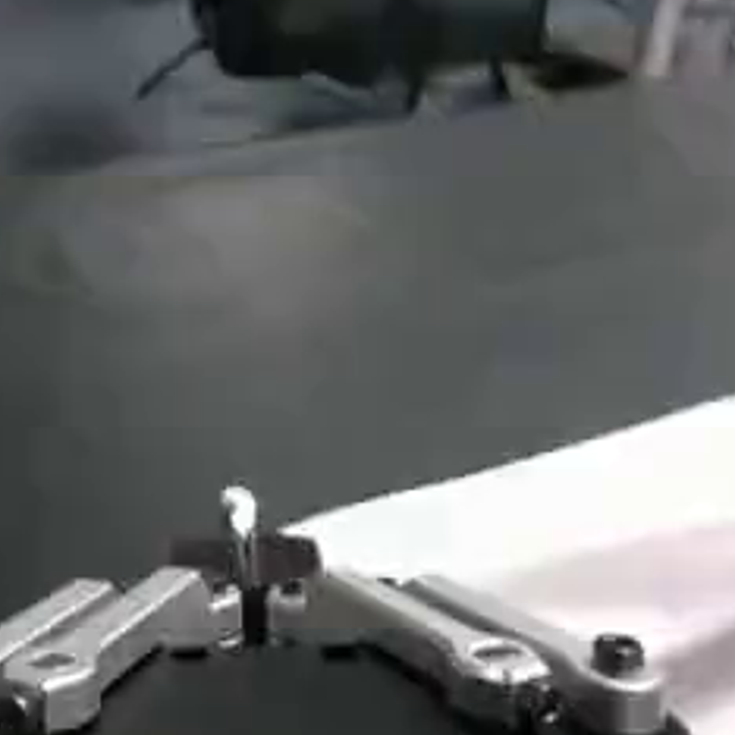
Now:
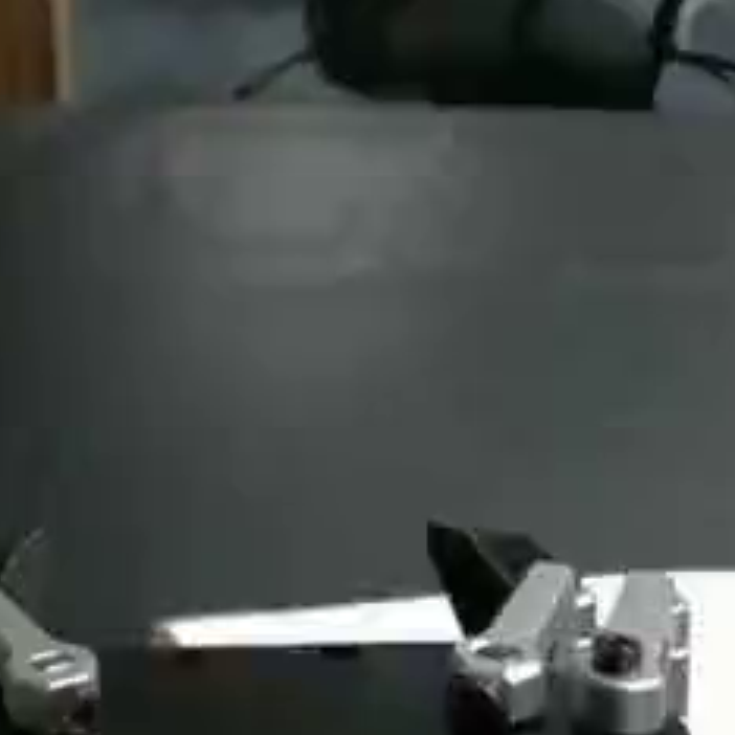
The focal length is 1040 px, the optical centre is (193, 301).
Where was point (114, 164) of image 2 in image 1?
[14, 249]
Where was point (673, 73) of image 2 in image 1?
[560, 0]
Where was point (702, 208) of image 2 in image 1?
[598, 195]
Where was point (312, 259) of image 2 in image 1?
[226, 320]
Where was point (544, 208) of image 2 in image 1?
[447, 222]
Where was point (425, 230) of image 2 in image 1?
[333, 268]
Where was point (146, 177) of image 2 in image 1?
[48, 257]
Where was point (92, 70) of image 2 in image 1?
out of view
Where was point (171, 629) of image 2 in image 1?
out of view
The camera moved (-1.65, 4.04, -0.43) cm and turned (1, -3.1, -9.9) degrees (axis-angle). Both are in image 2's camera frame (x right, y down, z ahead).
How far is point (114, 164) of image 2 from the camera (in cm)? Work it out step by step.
Same point in image 1: (14, 249)
Lens distortion: small
Without the rotation = (14, 249) rotated by (-1, 3.1, 9.9) degrees = (81, 243)
Disparity in y = 243 − 164 = 79 px
Pixels from centre = 243 − 301 = -58 px
Depth = (focal length × move down − pixels from centre × move ahead) / disparity = (1040 × 4.04 − (-58) × (-0.43)) / 79 = (4201.6 − 24.94) / 79 = 4176.66 / 79 = 52.9 cm
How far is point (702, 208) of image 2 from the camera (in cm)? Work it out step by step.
Same point in image 1: (598, 195)
Lens distortion: small
Without the rotation = (598, 195) rotated by (-1, 3.1, 9.9) degrees = (675, 289)
Disparity in y = 289 − 208 = 81 px
Pixels from centre = 289 − 301 = -12 px
Depth = (focal length × move down − pixels from centre × move ahead) / disparity = (1040 × 4.04 − (-12) × (-0.43)) / 81 = (4201.6 − 5.16) / 81 = 4196.44 / 81 = 51.8 cm
